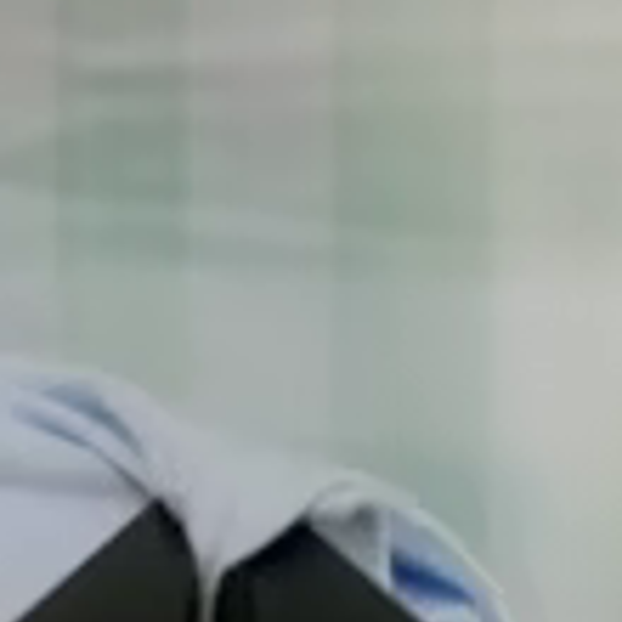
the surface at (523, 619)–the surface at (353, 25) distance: 150 millimeters
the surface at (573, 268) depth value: 307 millimeters
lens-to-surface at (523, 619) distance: 320 millimeters
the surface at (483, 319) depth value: 315 millimeters
